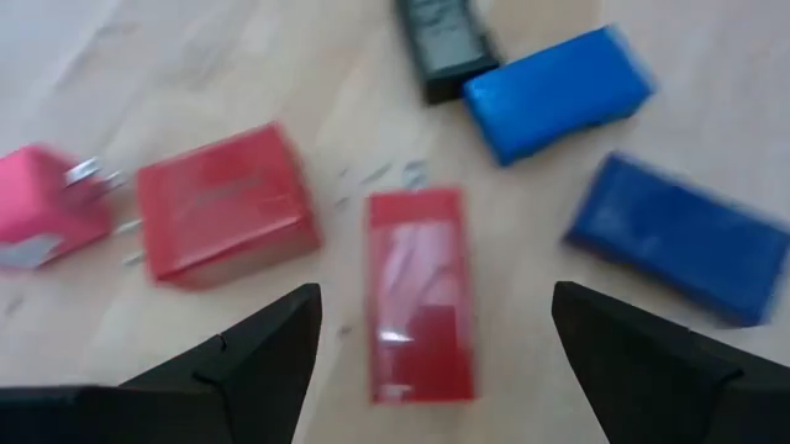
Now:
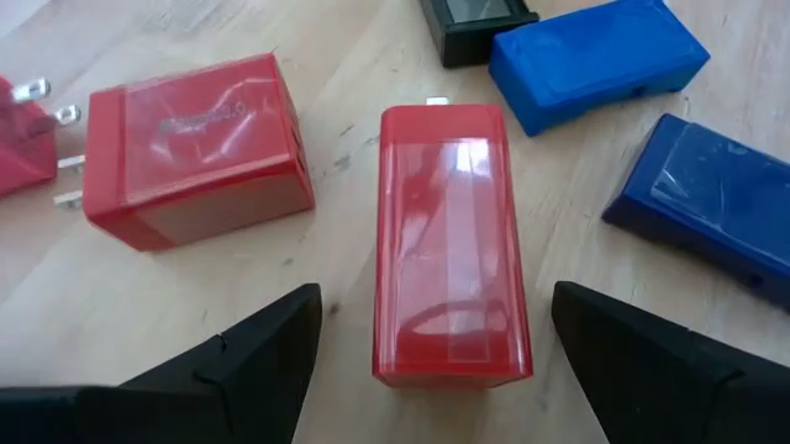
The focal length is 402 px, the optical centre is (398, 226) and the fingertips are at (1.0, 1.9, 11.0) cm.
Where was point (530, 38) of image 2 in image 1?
[495, 86]
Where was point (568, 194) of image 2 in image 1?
[534, 218]
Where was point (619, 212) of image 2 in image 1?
[571, 238]
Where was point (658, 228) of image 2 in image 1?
[604, 252]
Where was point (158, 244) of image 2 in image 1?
[203, 287]
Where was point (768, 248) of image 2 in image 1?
[684, 273]
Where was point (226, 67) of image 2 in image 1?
[240, 140]
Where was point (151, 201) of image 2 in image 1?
[198, 262]
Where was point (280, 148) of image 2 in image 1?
[291, 212]
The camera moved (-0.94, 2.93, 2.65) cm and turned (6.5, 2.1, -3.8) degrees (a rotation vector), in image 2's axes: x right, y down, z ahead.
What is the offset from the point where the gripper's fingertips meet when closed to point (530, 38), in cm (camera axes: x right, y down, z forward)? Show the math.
In image 1: (495, 86)
Lens distortion: small
With the camera's turn undone = (495, 86) rotated by (-6.5, -2.1, 3.8) degrees = (484, 142)
Shift in y = 142 - 38 = 104 px
Pixels from centre = 142 - 226 = -84 px
Depth = (focal length * move down - pixels from centre * move ahead) / shift = (402 * 2.93 - (-84) * 2.65) / 104 = (1177.86 - (-222.6)) / 104 = 1400.46 / 104 = 13.5 cm
Right of the camera = (x - centre x) * depth / focal length = (530 - 398) * 13.5 / 402 = 4.4 cm
Down from the camera = (y - centre y) * depth / focal length = (38 - 226) * 13.5 / 402 = -6.3 cm
Offset = (right, down, depth) - fingertips = (4.4, -6.3, 13.5) - (1.0, 1.9, 11.0) = (3.4, -8.2, 2.5) cm
Between the fingers? no
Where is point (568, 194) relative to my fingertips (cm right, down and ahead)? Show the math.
In image 1: (534, 218)
Lens distortion: small
With the camera's turn undone = (534, 218) rotated by (-6.5, -2.1, 3.8) degrees = (517, 272)
Shift in y = 272 - 194 = 78 px
Pixels from centre = 272 - 226 = 46 px
Depth = (focal length * move down - pixels from centre * move ahead) / shift = (402 * 2.93 - 46 * 2.65) / 78 = (1177.86 - 121.9) / 78 = 1055.96 / 78 = 13.5 cm
Right of the camera = (x - centre x) * depth / focal length = (568 - 398) * 13.5 / 402 = 5.7 cm
Down from the camera = (y - centre y) * depth / focal length = (194 - 226) * 13.5 / 402 = -1.1 cm
Offset = (right, down, depth) - fingertips = (5.7, -1.1, 13.5) - (1.0, 1.9, 11.0) = (4.7, -3.0, 2.5) cm
Between the fingers? no
